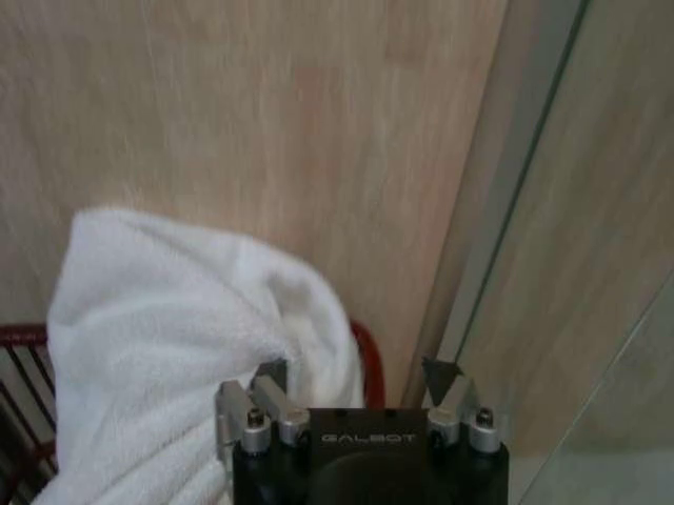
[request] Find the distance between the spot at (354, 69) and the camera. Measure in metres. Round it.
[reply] Looks like 0.24 m.
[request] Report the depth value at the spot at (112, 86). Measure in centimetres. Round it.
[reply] That's 22 cm.
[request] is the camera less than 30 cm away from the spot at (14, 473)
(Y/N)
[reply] N
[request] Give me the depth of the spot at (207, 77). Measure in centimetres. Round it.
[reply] Estimated at 23 cm.
